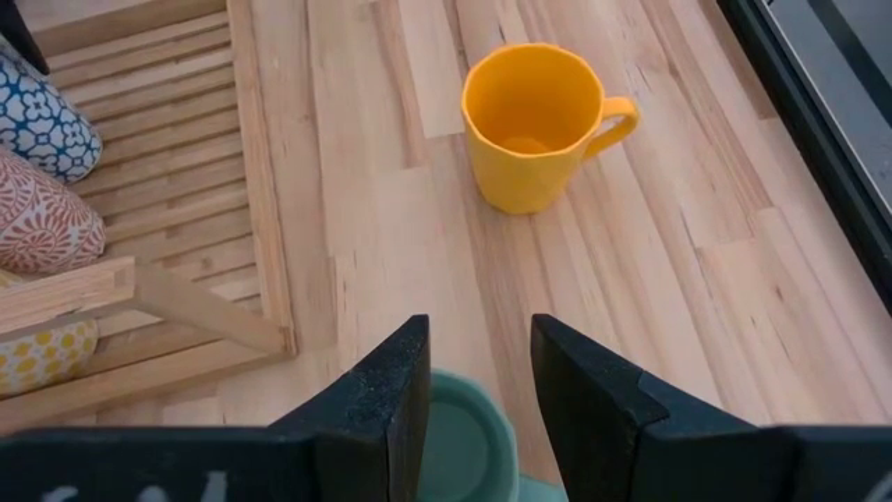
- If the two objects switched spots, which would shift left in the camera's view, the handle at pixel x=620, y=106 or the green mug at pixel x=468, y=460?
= the handle
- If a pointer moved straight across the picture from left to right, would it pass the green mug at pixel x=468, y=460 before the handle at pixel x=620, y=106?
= yes
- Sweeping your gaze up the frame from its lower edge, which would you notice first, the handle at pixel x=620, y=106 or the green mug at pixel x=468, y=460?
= the green mug
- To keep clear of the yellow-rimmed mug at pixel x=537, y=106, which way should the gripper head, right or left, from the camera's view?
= left
